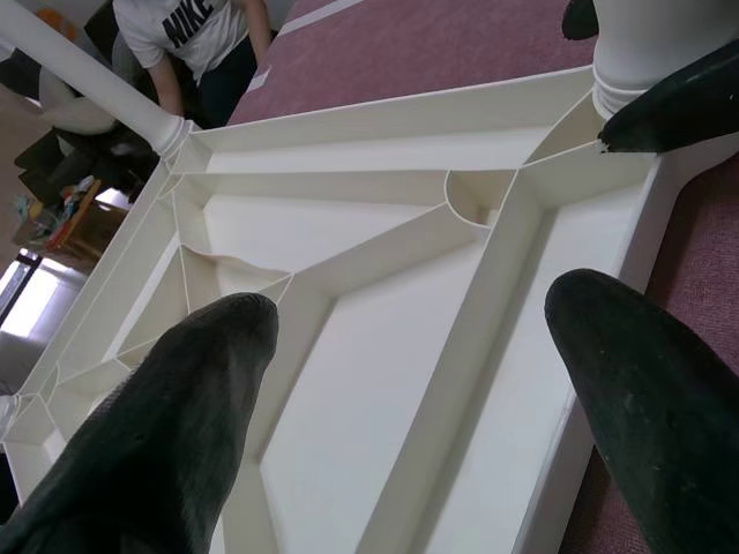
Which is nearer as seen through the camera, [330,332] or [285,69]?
[330,332]

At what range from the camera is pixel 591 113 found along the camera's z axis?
0.173 metres

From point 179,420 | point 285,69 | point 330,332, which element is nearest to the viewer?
point 179,420

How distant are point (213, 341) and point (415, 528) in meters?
0.119

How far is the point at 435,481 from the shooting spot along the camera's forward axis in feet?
0.531

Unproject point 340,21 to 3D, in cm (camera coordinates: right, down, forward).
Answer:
(-3.4, -27.2, 49.9)

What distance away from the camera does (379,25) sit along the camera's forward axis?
429 millimetres

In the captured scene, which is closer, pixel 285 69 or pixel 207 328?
pixel 207 328

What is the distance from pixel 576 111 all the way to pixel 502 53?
137mm

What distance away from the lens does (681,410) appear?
62 millimetres

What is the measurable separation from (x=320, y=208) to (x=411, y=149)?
0.239ft

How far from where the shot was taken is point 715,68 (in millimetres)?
117

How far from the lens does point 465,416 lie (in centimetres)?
16.7

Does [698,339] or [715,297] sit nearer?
[698,339]

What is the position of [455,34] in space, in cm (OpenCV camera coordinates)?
(5.9, -17.4, 33.5)

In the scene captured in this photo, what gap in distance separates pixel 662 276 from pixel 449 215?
0.081 meters

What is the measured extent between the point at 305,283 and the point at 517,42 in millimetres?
195

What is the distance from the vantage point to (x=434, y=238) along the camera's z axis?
0.209 metres

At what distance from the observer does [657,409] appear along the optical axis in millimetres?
65

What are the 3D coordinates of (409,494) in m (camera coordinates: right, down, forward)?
(0.012, 0.072, 0.155)

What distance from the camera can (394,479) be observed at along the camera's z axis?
150 mm

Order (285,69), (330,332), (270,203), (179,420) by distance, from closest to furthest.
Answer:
(179,420)
(330,332)
(270,203)
(285,69)

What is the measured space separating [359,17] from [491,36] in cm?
21.4
